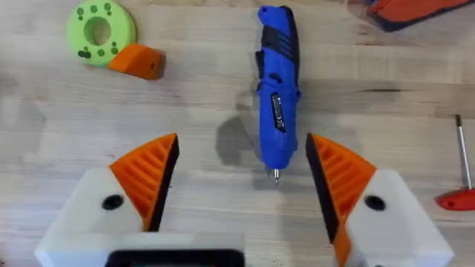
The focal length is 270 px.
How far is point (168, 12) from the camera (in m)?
0.370
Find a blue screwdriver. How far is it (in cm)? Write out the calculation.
Position in the image: (277, 56)
Endpoints: (258, 95), (300, 94)
Span in the image = sqrt((300 - 258)^2 + (95 - 94)^2) = 42 px
Real span ≈ 5.3 cm
Distance from the camera = focal length * real span / span in the image = 270 * 5.3 / 42 = 34.1 cm
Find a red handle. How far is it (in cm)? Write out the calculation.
Position in the image: (457, 200)
Endpoints: (455, 190), (455, 210)
Span in the image = 210 - 190 = 20 px
Real span ≈ 2.5 cm
Distance from the camera = focal length * real span / span in the image = 270 * 2.5 / 20 = 33.8 cm
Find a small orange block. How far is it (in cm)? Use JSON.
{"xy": [137, 60], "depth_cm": 31.2}
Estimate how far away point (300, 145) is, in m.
0.374
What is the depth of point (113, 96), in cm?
38.5
